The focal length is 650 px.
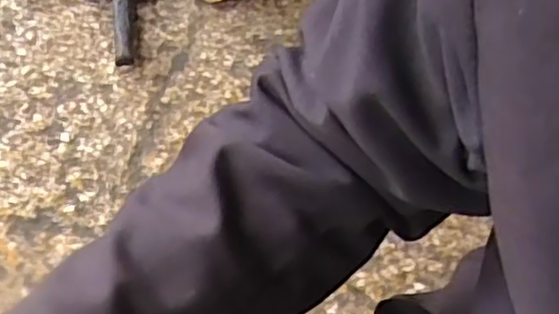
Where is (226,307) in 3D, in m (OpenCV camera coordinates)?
(-0.025, 0.069, 0.298)

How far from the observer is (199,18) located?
3.609ft

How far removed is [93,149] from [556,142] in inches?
30.24

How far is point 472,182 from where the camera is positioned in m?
0.26

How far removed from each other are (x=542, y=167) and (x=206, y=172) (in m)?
0.15

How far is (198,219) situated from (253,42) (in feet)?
2.69

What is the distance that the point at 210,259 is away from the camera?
0.29 meters

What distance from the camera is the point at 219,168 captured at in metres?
0.30

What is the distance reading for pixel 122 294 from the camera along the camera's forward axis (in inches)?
10.78

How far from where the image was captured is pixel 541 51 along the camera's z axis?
0.17 meters

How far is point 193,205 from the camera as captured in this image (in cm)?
30.0

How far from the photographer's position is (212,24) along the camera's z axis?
43.01 inches

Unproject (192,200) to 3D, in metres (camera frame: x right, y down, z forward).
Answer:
(-0.042, 0.021, 0.302)

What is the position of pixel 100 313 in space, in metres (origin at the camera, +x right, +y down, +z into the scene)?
(-0.076, 0.067, 0.266)

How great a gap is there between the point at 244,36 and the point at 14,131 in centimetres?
41.9

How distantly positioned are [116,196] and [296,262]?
0.56 m

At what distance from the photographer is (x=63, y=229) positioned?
786 mm
